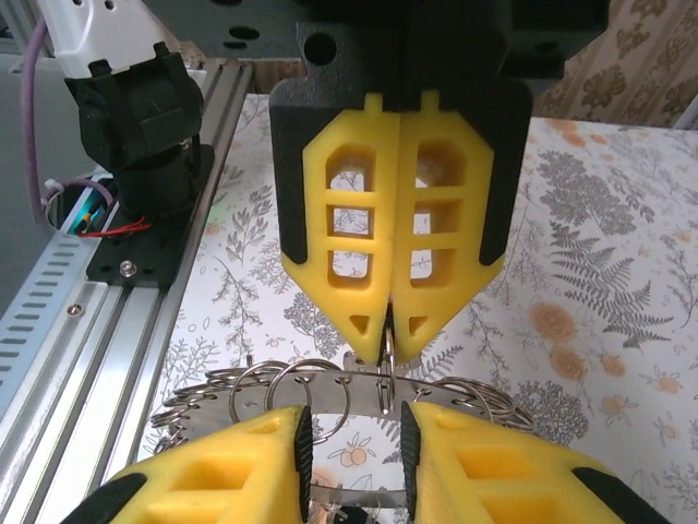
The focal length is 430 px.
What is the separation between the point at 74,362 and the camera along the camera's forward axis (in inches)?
12.24

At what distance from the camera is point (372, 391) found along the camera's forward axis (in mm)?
116

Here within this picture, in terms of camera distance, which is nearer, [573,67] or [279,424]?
[279,424]

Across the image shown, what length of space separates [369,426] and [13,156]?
0.47 m

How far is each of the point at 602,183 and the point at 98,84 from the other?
536 millimetres

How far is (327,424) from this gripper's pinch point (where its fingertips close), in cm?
22.1

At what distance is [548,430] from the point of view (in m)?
0.31

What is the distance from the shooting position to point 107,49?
286 millimetres

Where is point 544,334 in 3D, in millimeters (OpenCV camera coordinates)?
(166, 63, 365)

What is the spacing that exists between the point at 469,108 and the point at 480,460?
0.06 m

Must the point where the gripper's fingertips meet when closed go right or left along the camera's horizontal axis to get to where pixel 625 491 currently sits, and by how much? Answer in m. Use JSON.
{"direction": "right", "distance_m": 0.036}

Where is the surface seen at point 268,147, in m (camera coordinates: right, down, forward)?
(-0.099, -0.135, 0.507)

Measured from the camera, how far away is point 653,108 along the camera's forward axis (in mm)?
696

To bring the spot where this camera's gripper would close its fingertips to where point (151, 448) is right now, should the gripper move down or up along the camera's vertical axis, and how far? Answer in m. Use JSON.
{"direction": "down", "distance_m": 0.087}

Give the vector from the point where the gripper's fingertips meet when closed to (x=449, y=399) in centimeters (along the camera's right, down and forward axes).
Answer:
(2.6, 0.3, 2.6)

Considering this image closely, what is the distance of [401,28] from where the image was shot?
0.08 m

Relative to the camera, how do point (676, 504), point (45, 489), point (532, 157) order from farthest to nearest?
point (532, 157) > point (676, 504) > point (45, 489)

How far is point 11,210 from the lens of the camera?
1.326ft

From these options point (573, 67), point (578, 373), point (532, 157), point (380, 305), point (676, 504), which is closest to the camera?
point (380, 305)

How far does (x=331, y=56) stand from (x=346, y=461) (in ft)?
0.87

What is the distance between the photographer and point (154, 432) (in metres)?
0.28

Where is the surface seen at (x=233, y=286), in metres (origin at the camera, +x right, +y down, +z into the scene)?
(-0.103, 0.022, 0.370)

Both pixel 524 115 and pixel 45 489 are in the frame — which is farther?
pixel 45 489

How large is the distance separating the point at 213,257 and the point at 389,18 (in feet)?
1.10

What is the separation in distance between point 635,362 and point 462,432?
0.36 meters

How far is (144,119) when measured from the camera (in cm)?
31.4

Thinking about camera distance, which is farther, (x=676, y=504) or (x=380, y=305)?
(x=676, y=504)
